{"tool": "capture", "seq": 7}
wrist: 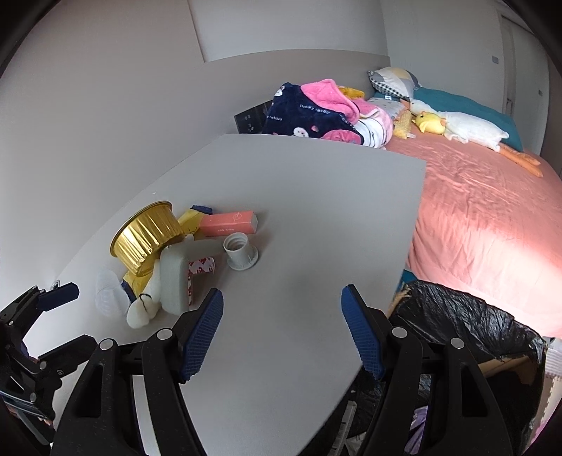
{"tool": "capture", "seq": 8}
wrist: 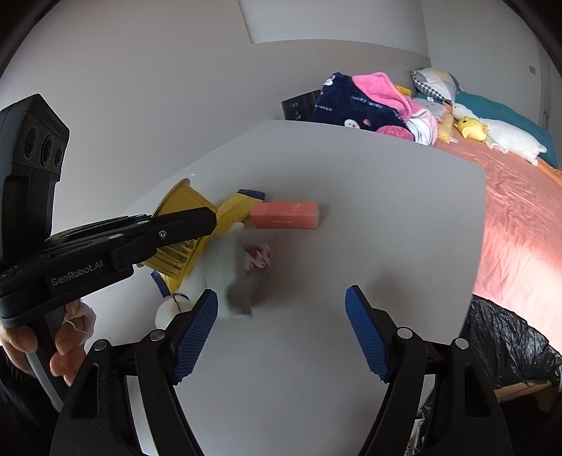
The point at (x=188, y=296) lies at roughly 5.9 inches from the camera.
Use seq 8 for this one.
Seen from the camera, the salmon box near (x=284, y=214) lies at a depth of 7.9 inches.
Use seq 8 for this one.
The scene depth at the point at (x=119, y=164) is 11.8 inches.
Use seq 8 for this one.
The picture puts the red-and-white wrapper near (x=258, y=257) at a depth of 6.8 inches.
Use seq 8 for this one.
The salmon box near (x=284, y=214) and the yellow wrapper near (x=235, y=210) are 2.2 inches apart.
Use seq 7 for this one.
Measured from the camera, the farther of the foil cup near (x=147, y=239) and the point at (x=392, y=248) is the point at (x=392, y=248).
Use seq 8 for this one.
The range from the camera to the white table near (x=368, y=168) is 10.0 inches.
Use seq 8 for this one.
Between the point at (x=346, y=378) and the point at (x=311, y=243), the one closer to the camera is the point at (x=346, y=378).
